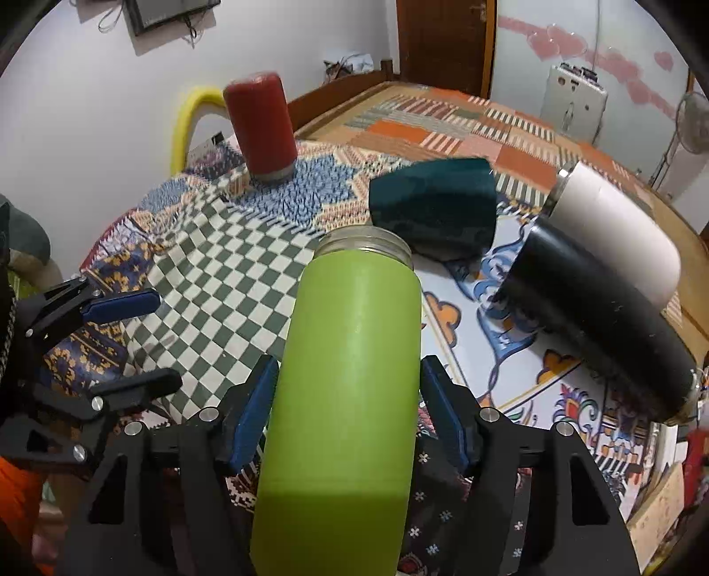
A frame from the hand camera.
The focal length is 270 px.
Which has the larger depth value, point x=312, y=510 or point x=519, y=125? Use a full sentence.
Of point x=312, y=510 and point x=519, y=125, the more remote from the camera is point x=519, y=125.
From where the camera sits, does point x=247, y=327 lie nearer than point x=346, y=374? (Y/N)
N
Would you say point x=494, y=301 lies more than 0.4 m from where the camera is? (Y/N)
N
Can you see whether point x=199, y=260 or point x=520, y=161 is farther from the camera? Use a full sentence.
Looking at point x=199, y=260 and point x=520, y=161, the one further back is point x=520, y=161.
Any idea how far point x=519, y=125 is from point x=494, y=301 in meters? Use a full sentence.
Measured point to point, point x=519, y=125 and point x=494, y=301 are 0.989 m apart.
